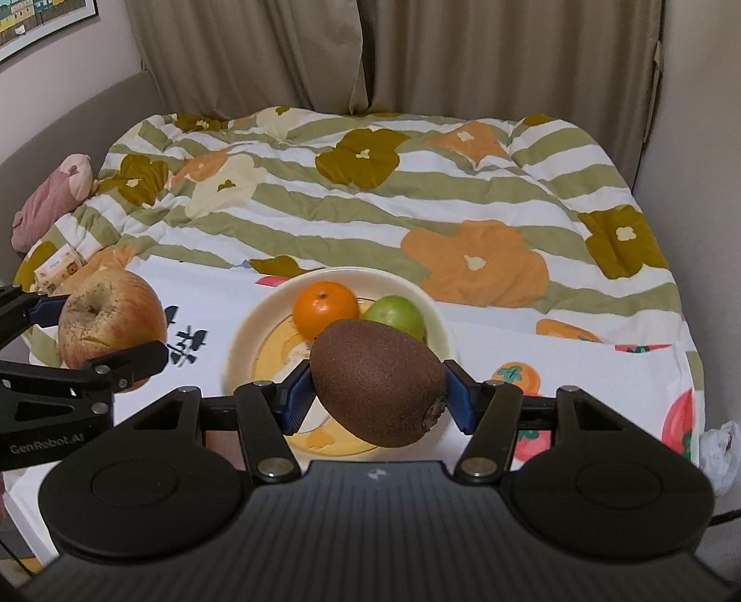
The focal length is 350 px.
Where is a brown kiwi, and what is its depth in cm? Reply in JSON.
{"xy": [378, 382], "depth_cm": 11.5}
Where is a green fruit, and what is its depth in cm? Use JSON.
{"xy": [398, 313], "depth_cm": 28.2}
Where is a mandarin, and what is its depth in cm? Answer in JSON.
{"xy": [324, 308], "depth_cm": 29.1}
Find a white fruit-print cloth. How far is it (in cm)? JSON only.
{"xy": [579, 366], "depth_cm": 28.2}
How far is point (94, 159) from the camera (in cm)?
95.5
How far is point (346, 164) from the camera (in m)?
0.89
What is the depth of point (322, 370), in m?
0.12
